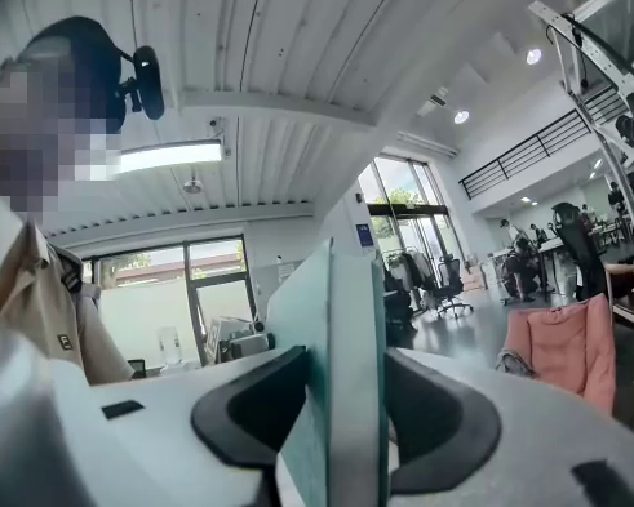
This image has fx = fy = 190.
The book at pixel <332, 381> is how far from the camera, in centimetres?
Approximately 8.5 centimetres
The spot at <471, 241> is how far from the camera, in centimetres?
Approximately 504.5 centimetres
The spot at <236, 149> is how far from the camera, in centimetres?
Approximately 188.1 centimetres
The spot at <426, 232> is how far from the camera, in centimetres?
Approximately 498.5 centimetres
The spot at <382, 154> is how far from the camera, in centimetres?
Approximately 517.6 centimetres
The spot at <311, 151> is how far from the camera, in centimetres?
Approximately 218.9 centimetres
